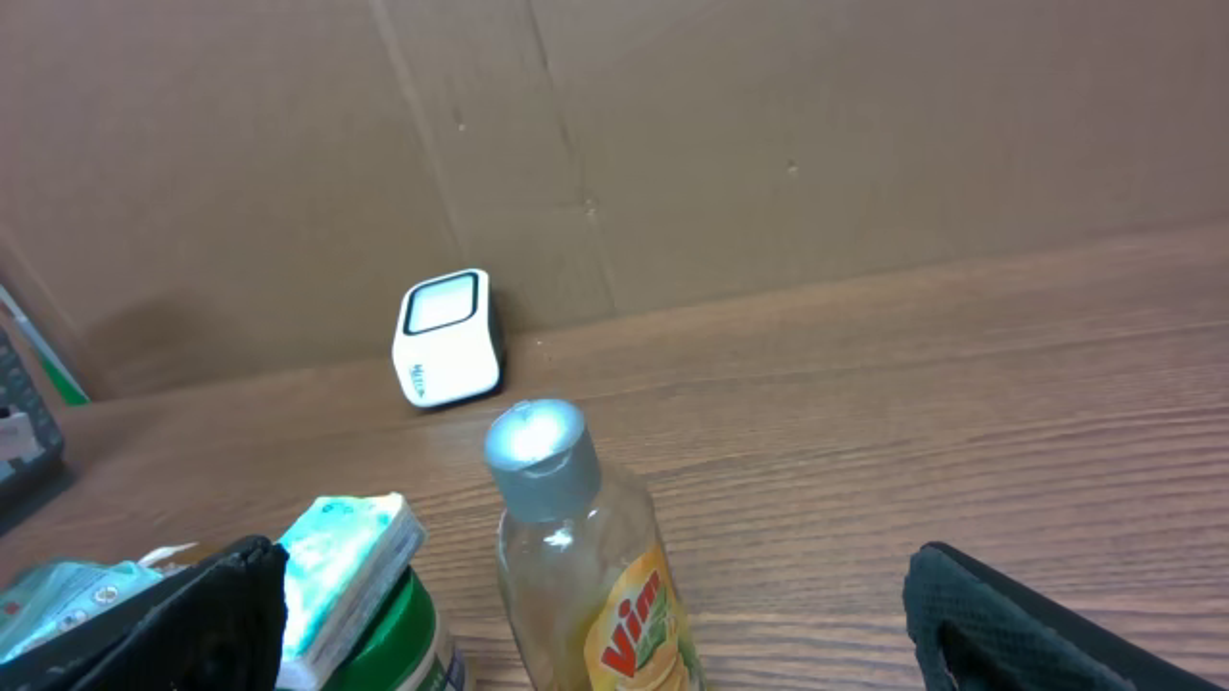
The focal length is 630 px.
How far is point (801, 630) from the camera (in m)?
0.282
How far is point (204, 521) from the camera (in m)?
0.505
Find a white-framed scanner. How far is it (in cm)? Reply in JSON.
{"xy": [450, 334], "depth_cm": 54.9}
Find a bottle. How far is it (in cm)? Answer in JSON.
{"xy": [586, 584], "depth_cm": 18.6}
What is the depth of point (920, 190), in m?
0.542
